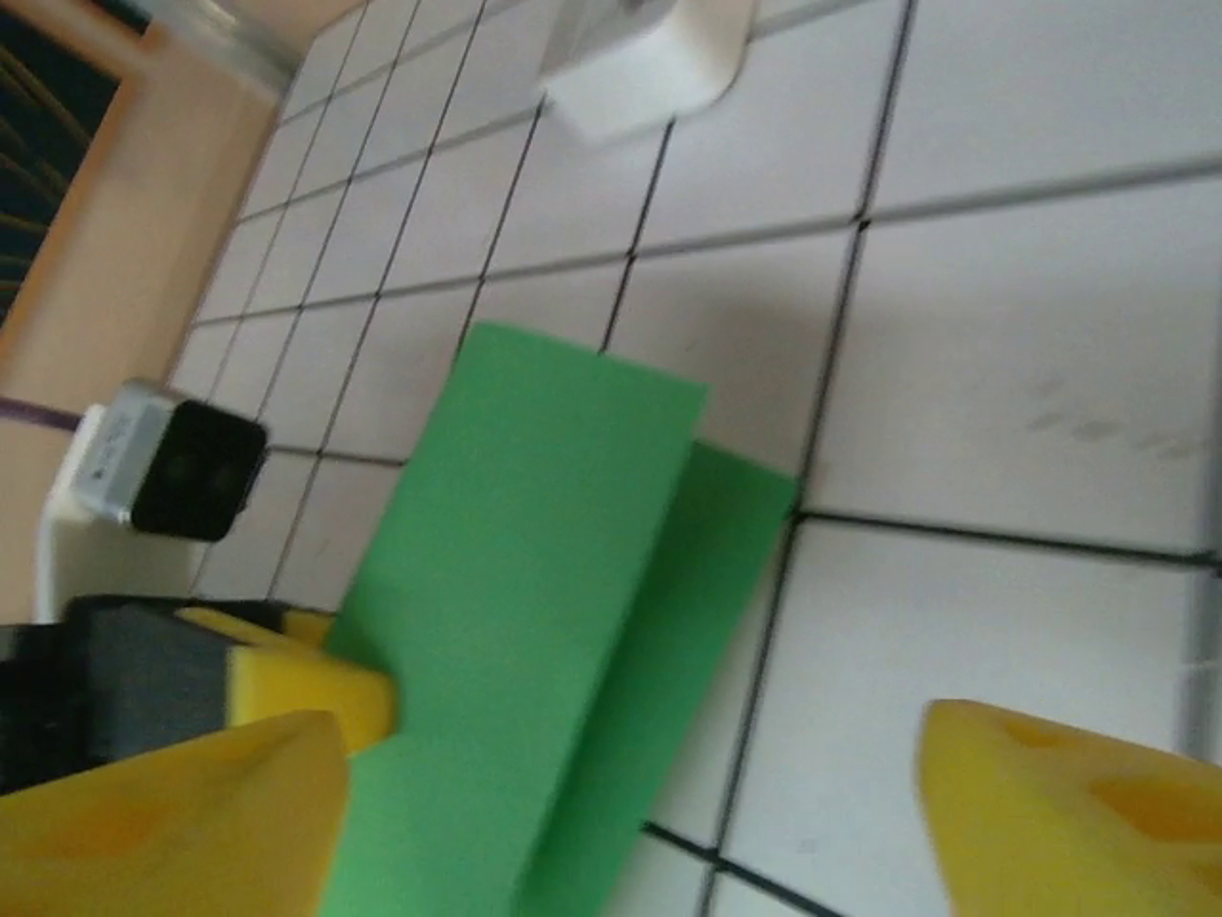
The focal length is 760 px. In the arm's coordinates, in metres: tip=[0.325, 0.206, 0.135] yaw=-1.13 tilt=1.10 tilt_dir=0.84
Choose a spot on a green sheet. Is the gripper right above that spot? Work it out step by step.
Green sheet: at (493, 597)
Spot straight below the gripper: (938, 803)
Error right in the image ≈ -0.078 m
Error up in the image ≈ 0.049 m
Image right, in the arm's axes = (cos(yaw), sin(yaw)) = (cos(-1.13), sin(-1.13)) = (0.427, -0.904)
Image up, in the arm's axes = (-sin(yaw), cos(yaw)) = (0.904, 0.427)
Move = error right × image right + error up × image up = -0.078 × (0.427, -0.904) + 0.049 × (0.904, 0.427) = (0.011, 0.091) m
Target = tip + move = (0.325, 0.206) + (0.011, 0.091) = (0.336, 0.297) m
Distance to move = √(0.011² + 0.091²) = 0.092 m
Lined up (within 0.02 m)? 0.092 ≥ 0.02, so no
